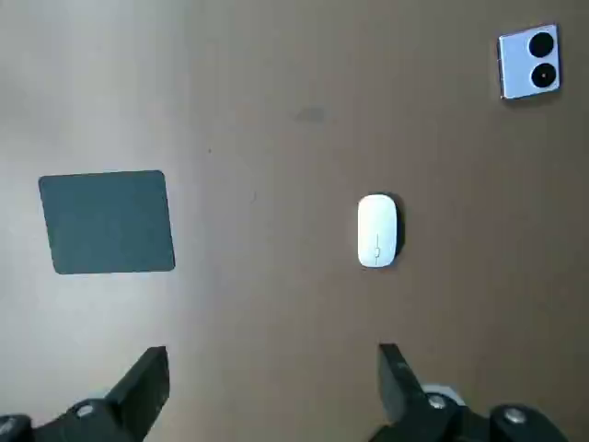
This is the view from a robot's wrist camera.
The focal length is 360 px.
> How far ahead of the fingertips is the mouse at 377,209, measured along the gripper's pointing direction? Roughly is fine.
385mm
> how much to nudge the hand left or right for the mouse at 377,209
Roughly is fine.
Right by 130mm
> What vertical offset, in the gripper frame, lies between the mouse at 377,209 and the gripper's approach axis? Roughly is fine.
Up by 30mm
